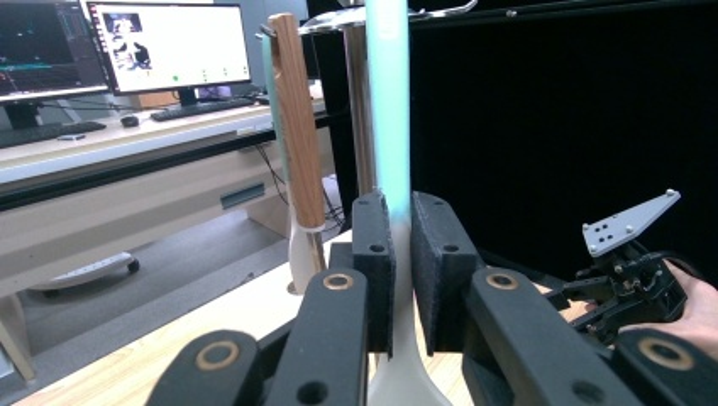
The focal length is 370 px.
> How much distance separates the camera from the surface at (446, 242)?
Options: 81 mm | 56 mm
81 mm
> How much further from the camera does the surface at (92, 195) appear to be than the surface at (478, 268)?
Options: 1177 mm | 558 mm
1177 mm
> Estimate how far from the lens the surface at (180, 153) is.
Options: 2269 mm | 1123 mm | 790 mm | 1597 mm
1123 mm
> Distance of the surface at (275, 168) from the lens?
Options: 701 mm | 1715 mm | 2682 mm | 1097 mm
1715 mm
> Between the surface at (275, 168) and the surface at (446, 242), how far is it?
Options: 1695 mm | 502 mm | 753 mm | 1130 mm
1695 mm
> Along the viewing direction, how far away is the surface at (24, 153)?
Options: 1901 mm | 1150 mm | 695 mm
1150 mm
